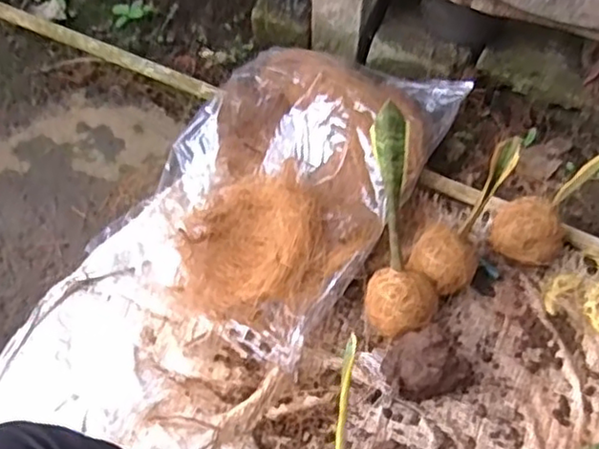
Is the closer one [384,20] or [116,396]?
[116,396]

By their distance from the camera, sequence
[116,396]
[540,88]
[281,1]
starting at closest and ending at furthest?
[116,396] → [540,88] → [281,1]

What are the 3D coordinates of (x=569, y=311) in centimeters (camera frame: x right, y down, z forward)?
(33.4, 10.8, 80.5)

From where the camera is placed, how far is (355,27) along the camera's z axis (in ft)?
3.076

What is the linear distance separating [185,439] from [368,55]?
60.2 cm

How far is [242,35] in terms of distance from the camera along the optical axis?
1.072m

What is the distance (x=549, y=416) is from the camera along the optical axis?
0.738 meters

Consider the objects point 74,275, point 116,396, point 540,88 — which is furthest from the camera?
point 540,88

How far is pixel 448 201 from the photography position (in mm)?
895

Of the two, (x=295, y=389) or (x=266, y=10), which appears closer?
(x=295, y=389)

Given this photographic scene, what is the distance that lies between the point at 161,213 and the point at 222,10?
423 millimetres

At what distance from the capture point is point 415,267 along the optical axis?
79.1 centimetres

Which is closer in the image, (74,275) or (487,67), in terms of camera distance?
(74,275)

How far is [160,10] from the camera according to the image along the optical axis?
109.7 cm

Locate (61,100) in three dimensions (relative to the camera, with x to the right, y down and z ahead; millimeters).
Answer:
(-354, -184, 995)

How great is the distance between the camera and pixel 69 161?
922 mm

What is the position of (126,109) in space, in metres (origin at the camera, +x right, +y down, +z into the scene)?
(-0.257, -0.171, 0.990)

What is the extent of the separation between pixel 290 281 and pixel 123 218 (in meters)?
0.245

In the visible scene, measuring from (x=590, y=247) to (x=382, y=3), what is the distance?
0.452 metres

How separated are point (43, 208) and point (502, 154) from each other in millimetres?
586

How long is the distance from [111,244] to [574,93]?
664 millimetres

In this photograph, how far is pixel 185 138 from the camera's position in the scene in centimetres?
86.5

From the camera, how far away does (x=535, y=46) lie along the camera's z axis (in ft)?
3.183
